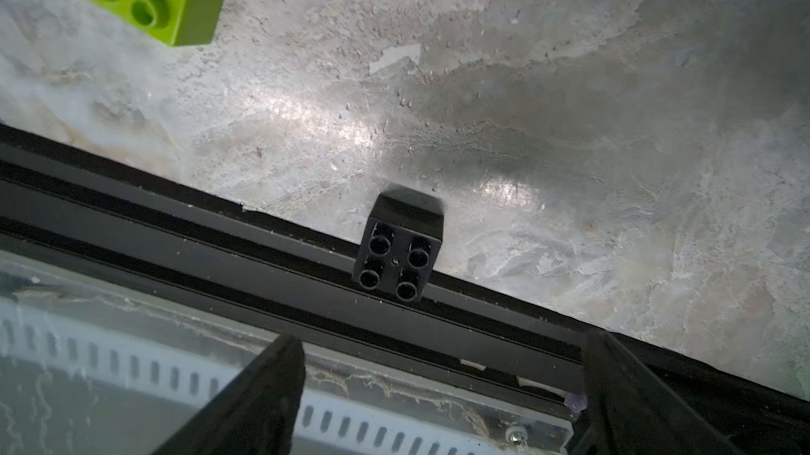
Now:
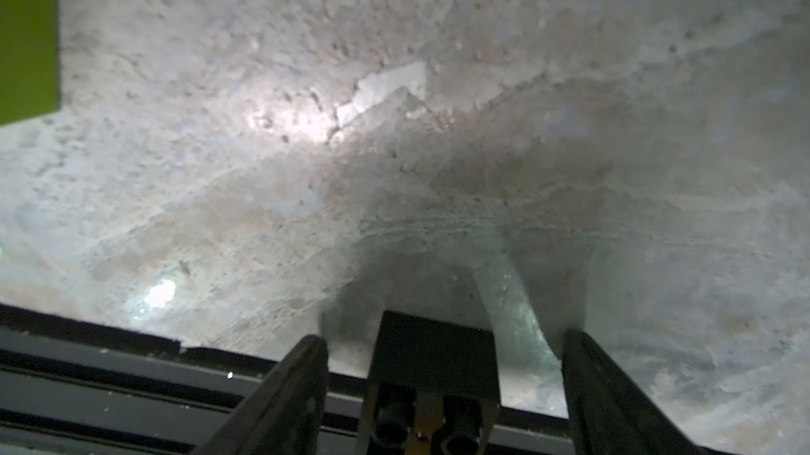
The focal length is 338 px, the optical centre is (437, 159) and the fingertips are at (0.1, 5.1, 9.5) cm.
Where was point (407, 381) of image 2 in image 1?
[389, 224]
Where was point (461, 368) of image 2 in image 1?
[422, 226]
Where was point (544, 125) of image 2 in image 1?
[481, 87]
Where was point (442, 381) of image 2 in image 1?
[411, 227]
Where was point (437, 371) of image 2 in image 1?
[408, 223]
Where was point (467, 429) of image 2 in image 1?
[421, 249]
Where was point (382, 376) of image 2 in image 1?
[374, 219]
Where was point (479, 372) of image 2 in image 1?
[433, 229]
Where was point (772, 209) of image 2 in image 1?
[601, 151]
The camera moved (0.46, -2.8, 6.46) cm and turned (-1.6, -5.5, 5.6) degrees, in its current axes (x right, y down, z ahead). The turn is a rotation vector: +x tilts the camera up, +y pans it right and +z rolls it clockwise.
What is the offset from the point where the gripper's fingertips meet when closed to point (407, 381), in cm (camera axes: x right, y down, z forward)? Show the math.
Same point in image 1: (389, 224)
Lens distortion: small
Without the rotation = (389, 224) rotated by (1.6, 5.5, -5.6) degrees = (428, 217)
Parallax in y = 217 − 381 = -164 px
Pixels from centre = 217 − 159 = 58 px
Depth = (focal length × move down − pixels from centre × move ahead) / parallax = (338 × (-2.8) − 58 × 6.46) / (-164) = (-946.4 − 374.68) / (-164) = -1321.08 / (-164) = 8.1 cm
Right of the camera ≈ -0.7 cm
Down from the camera ≈ 4.9 cm
Offset = (right, down, depth) − fingertips = (-0.7, 4.9, 8.1) − (0.1, 5.1, 9.5) = (-0.8, -0.2, -1.4) cm
Between the fingers? yes
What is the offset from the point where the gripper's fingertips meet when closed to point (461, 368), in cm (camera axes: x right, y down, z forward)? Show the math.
Same point in image 1: (422, 226)
Lens distortion: small
Without the rotation = (422, 226) rotated by (1.6, 5.5, -5.6) degrees = (461, 216)
Parallax in y = 216 − 368 = -152 px
Pixels from centre = 216 − 159 = 57 px
Depth = (focal length × move down − pixels from centre × move ahead) / parallax = (338 × (-2.8) − 57 × 6.46) / (-152) = (-946.4 − 368.22) / (-152) = -1314.62 / (-152) = 8.6 cm
Right of the camera ≈ 0.6 cm
Down from the camera ≈ 5.0 cm
Offset = (right, down, depth) − fingertips = (0.6, 5.0, 8.6) − (0.1, 5.1, 9.5) = (0.5, -0.1, -0.9) cm
Between the fingers? yes
